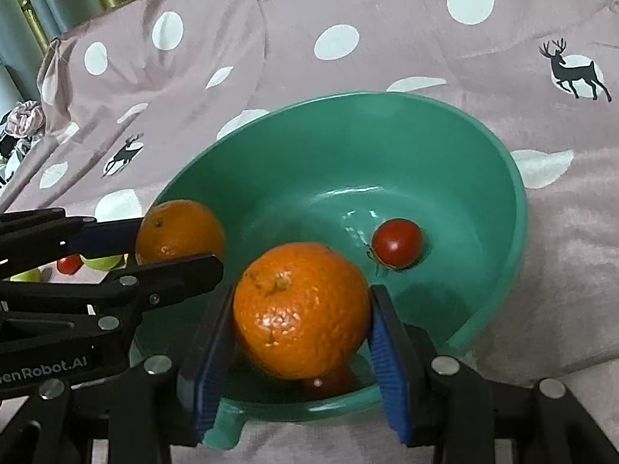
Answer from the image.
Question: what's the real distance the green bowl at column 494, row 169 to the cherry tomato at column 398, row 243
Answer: Close to 2.8 inches.

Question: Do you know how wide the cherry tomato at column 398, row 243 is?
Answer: Close to 1.3 inches.

